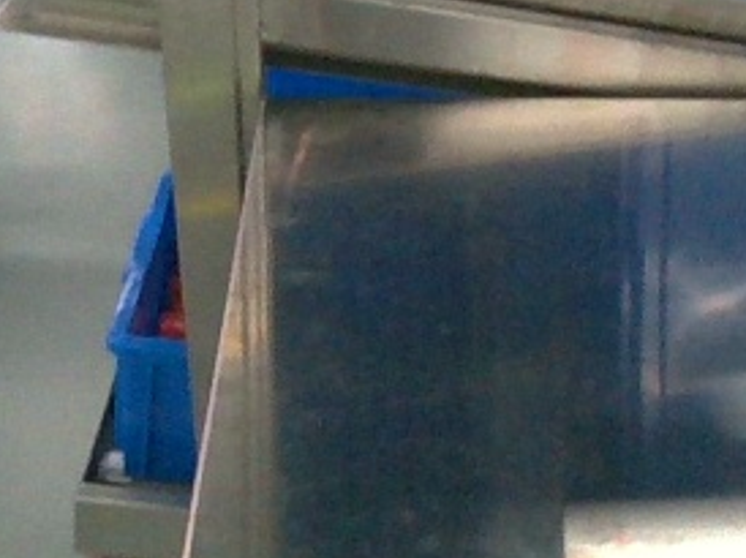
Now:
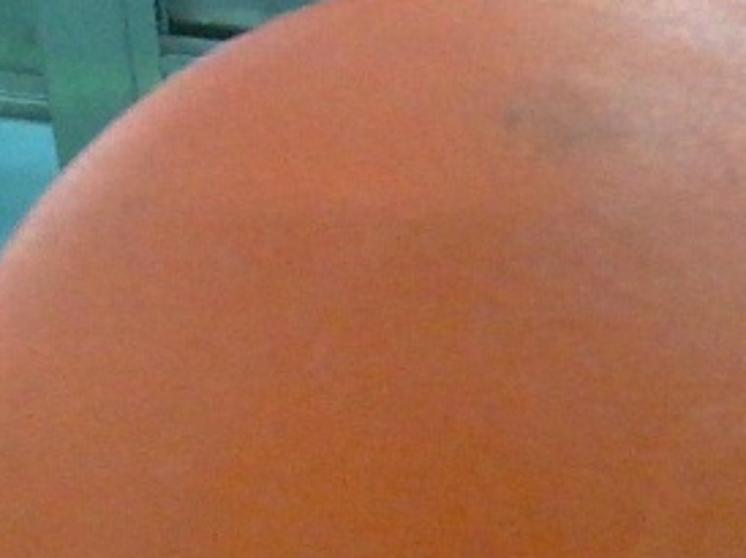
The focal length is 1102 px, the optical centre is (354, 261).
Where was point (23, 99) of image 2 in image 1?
[128, 27]
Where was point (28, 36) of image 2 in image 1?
out of view
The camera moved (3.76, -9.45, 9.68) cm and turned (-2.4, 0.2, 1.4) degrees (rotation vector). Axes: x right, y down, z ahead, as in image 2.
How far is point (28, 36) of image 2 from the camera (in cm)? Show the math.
Same point in image 1: out of view, so can't triangulate
Depth: about 64.0 cm
